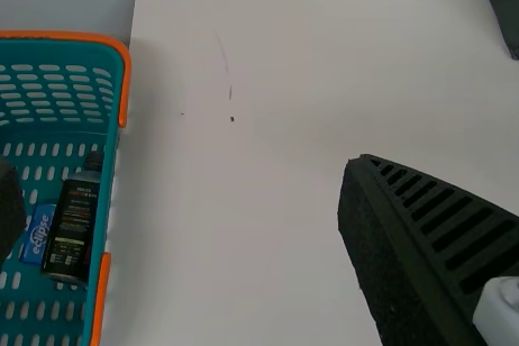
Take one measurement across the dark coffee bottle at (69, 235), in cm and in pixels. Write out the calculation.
Actual size ~ 13.0 cm
Edges: (64, 279), (77, 172)
Apparent size = sqrt((77 - 64)**2 + (279 - 172)**2) = 108 px
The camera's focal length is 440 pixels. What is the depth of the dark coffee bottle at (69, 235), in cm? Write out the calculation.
Depth = focal length * actual size / apparent size = 440 * 13.0 / 108 = 53.0 cm
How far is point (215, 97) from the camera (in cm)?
51.8
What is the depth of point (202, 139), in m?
0.493
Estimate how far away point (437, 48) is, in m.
0.553
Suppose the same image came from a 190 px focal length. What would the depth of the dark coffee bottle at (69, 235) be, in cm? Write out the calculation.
Depth = focal length * actual size / apparent size = 190 * 13.0 / 108 = 22.9 cm
